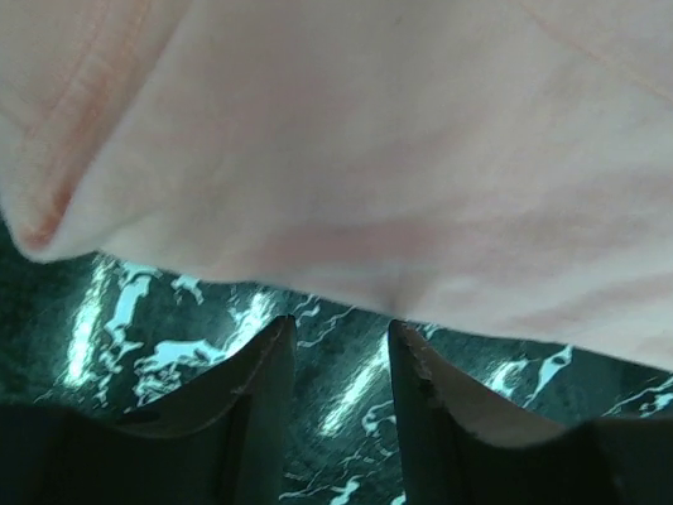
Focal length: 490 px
> Which is nearer to the camera, would you say: the point at column 142, row 260 or the point at column 202, row 346?
the point at column 142, row 260
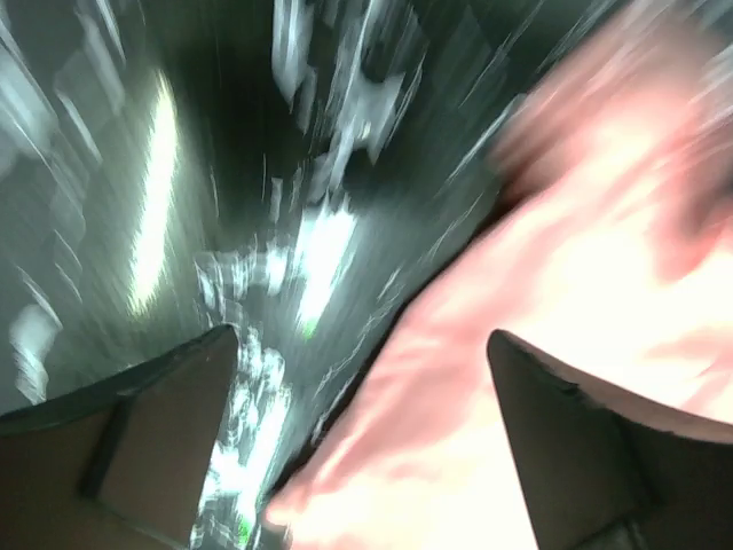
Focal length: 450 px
> Which is nearer to the camera, would you say: the point at column 105, row 387 or the point at column 30, row 399?
the point at column 105, row 387
